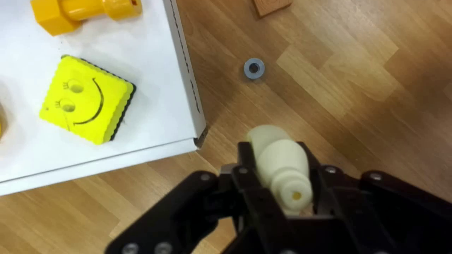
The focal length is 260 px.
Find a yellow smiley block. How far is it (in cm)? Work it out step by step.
Pixel: (88, 99)
Edge pixels: (71, 132), (101, 69)
Span in the image = sqrt((101 - 71)^2 + (132 - 69)^2) = 70 px
Real span ≈ 5.0 cm
Distance = focal length * real span / span in the image = 260 * 5.0 / 70 = 18.6 cm
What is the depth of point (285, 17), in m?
0.301
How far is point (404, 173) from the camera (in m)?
0.321
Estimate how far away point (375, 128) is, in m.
0.315
